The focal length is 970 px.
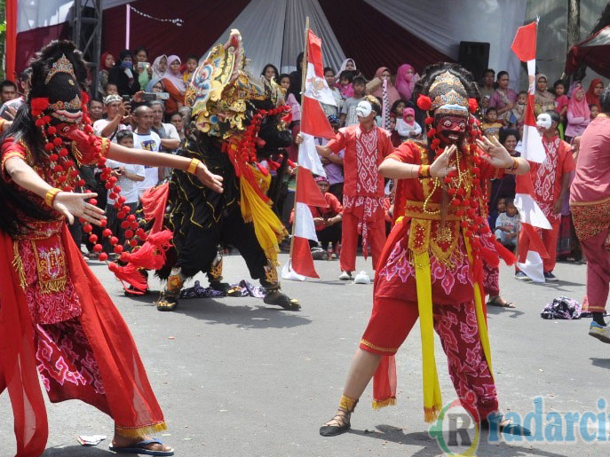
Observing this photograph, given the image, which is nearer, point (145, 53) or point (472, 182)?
point (472, 182)

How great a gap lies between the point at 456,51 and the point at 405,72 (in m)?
3.39

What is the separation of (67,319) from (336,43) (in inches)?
537

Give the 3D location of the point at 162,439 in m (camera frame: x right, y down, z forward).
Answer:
(-0.71, 1.06, 4.92)

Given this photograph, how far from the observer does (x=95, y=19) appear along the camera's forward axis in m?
13.0

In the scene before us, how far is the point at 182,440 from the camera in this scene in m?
4.90

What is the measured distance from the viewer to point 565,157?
37.2 feet

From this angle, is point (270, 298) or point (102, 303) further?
point (270, 298)

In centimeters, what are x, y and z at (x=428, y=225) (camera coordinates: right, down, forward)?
(63, -1, 492)

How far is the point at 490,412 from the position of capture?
16.5 ft

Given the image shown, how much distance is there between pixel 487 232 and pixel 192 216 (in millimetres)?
3993

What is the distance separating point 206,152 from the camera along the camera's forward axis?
8.54m

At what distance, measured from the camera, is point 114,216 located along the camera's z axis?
11.7 metres

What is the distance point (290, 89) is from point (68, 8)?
11.1 ft

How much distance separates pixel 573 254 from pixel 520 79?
654cm

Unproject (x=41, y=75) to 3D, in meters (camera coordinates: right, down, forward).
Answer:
(-1.18, -0.69, 4.46)

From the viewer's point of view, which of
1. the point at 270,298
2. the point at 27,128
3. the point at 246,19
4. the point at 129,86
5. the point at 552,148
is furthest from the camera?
the point at 246,19

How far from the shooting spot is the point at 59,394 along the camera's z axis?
14.6ft

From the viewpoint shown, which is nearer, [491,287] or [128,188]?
[491,287]

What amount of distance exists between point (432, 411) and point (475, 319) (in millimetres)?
518

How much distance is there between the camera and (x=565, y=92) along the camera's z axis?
648 inches

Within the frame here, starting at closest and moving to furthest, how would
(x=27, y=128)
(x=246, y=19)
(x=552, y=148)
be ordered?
(x=27, y=128) < (x=552, y=148) < (x=246, y=19)

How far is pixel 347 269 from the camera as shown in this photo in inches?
408
